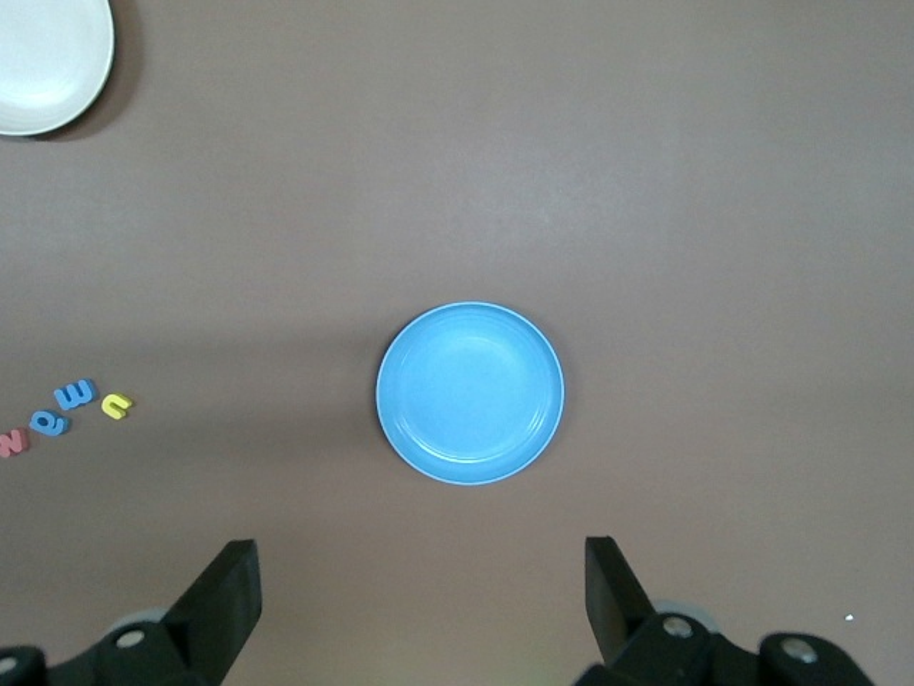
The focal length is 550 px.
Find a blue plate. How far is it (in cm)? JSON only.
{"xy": [470, 393], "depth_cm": 59.8}
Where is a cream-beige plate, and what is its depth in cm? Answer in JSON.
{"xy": [44, 57], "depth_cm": 52.7}
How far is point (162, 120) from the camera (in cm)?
54.7
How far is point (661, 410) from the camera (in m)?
0.617
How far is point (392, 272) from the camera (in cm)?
58.1
